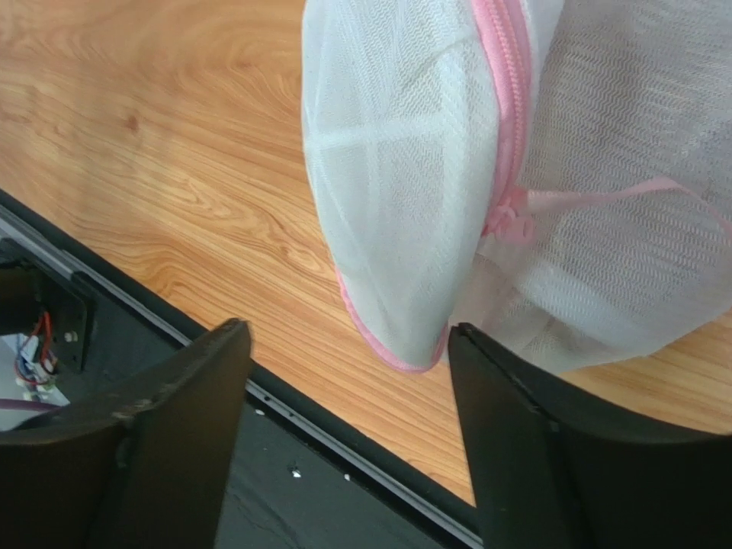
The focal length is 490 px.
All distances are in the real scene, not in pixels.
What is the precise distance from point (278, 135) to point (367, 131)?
0.157m

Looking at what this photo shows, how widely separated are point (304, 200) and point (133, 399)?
0.654ft

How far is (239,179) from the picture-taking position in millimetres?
303

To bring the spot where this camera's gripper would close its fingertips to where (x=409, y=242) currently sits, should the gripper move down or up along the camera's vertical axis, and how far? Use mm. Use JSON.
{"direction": "up", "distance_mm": 26}

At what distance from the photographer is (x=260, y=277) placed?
0.297 m

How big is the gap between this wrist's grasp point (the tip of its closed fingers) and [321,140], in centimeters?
6.0

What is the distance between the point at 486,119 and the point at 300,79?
0.613 feet

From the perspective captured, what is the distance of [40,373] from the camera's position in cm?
47.2

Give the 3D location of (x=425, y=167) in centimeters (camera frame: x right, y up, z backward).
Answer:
(1.5, 2.7, -12.4)

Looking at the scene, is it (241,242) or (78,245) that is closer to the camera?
(241,242)

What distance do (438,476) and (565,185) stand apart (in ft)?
0.519

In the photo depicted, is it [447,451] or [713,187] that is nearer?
[713,187]

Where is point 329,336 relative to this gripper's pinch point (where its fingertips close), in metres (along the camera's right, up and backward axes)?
(-0.015, -0.017, -0.121)

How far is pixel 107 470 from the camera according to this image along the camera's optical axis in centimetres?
6.4

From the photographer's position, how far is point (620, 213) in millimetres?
132

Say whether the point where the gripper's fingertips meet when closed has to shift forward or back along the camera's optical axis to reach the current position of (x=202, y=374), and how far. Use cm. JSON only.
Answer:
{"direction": "back", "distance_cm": 4.6}

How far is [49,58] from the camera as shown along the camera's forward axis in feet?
1.446

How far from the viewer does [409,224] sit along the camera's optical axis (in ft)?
0.446

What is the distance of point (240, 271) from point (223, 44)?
143 millimetres

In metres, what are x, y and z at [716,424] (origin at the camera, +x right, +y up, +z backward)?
(0.121, -0.052, -0.173)

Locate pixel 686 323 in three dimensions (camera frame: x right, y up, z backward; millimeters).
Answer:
(91, -14, -142)

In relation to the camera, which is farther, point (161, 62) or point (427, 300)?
point (161, 62)

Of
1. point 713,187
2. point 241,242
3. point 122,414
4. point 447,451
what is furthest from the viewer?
point 241,242

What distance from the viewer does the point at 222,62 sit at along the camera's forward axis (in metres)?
0.306

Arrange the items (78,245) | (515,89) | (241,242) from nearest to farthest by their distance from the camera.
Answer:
(515,89) < (241,242) < (78,245)

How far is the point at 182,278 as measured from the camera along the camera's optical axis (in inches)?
13.48
